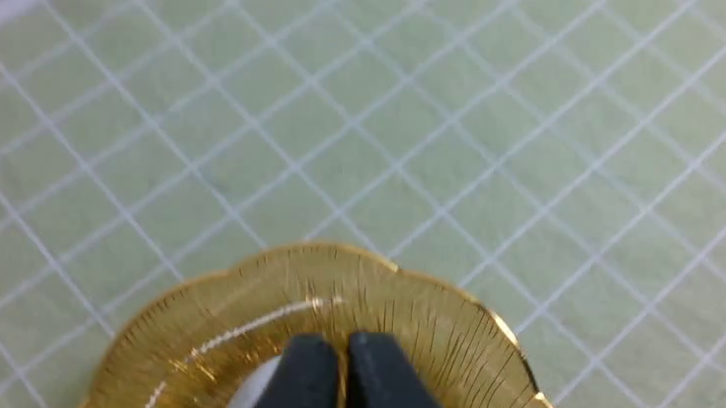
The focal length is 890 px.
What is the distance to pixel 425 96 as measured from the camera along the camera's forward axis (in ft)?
1.861

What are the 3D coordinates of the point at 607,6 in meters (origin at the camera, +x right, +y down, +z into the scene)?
(0.167, -0.135, 0.614)

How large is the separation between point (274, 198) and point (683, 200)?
248mm

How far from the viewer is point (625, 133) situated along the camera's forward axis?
0.570m

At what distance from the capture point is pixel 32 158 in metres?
0.521

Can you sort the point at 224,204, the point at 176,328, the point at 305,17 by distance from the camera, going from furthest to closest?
1. the point at 305,17
2. the point at 224,204
3. the point at 176,328

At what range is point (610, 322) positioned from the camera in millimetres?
512

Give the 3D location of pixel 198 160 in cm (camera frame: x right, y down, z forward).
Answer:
(-9.9, -2.6, 53.1)

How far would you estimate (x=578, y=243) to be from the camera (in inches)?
20.94

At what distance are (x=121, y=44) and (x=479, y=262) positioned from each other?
263mm

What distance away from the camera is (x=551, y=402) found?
0.488 meters

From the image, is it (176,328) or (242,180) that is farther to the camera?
(242,180)

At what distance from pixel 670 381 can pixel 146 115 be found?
33.9cm

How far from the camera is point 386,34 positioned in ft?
1.923

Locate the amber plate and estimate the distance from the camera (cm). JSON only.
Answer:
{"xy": [460, 323], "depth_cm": 47.2}

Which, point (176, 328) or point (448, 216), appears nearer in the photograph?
point (176, 328)

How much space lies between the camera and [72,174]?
0.519 m

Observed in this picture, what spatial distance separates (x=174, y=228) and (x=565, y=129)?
25.0 centimetres
